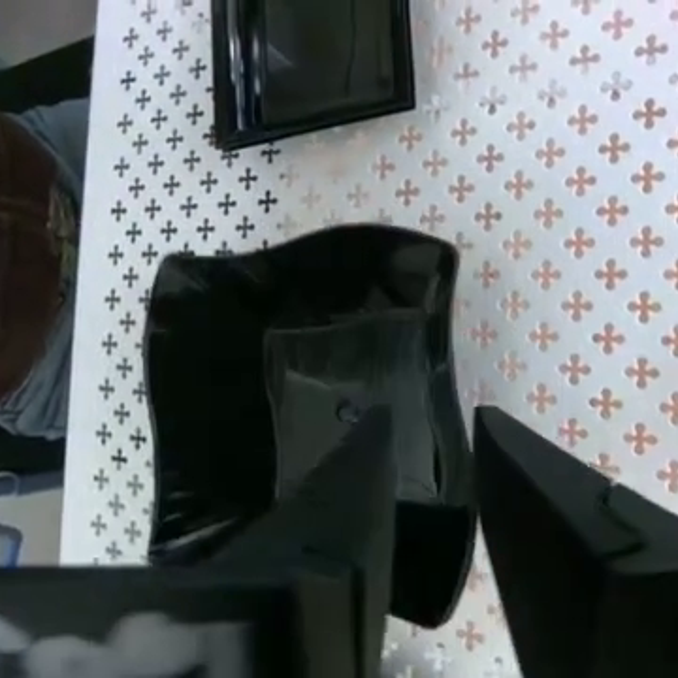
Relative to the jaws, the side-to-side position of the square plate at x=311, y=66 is 3 centimetres left.
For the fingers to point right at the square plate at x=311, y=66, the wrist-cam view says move up.
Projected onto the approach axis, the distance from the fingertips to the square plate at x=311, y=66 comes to 10 centimetres.
